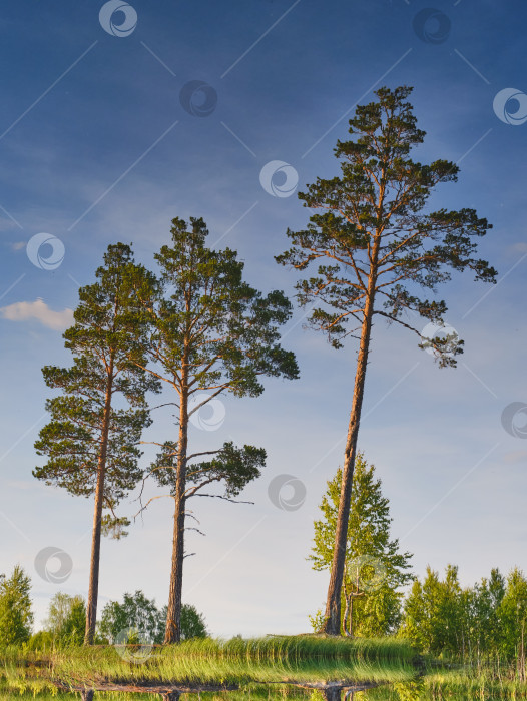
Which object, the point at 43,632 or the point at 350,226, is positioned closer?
the point at 350,226

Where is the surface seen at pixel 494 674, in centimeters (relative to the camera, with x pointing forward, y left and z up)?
(1622, -644, -904)

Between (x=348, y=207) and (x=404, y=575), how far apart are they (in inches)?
773

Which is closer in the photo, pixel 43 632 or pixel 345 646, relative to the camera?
pixel 345 646

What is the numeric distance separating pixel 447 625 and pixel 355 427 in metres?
34.3

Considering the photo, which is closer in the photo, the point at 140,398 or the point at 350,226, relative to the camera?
the point at 350,226

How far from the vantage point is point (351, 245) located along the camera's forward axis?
63.0 ft

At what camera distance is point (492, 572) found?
59625 millimetres

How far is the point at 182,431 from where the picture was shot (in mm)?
20016

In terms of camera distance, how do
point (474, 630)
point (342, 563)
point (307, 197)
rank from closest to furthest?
point (342, 563) < point (307, 197) < point (474, 630)

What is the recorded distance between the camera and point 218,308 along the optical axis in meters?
20.6

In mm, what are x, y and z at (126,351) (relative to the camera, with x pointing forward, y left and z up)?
(21562, 5072, -19)

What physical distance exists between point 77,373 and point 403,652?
56.1 ft

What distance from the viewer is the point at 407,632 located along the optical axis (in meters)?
31.8

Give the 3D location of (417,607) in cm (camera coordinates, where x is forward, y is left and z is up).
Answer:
(4700, -1243, -2077)

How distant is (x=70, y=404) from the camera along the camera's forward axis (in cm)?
2505

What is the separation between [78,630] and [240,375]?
1158 inches

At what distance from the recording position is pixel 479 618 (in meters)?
50.4

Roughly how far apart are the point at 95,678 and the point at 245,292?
12856mm

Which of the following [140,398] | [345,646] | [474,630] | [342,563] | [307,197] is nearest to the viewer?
[345,646]

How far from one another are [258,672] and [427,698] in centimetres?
538

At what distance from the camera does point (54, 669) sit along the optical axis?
13.9 m

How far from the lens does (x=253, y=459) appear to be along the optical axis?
20.9m
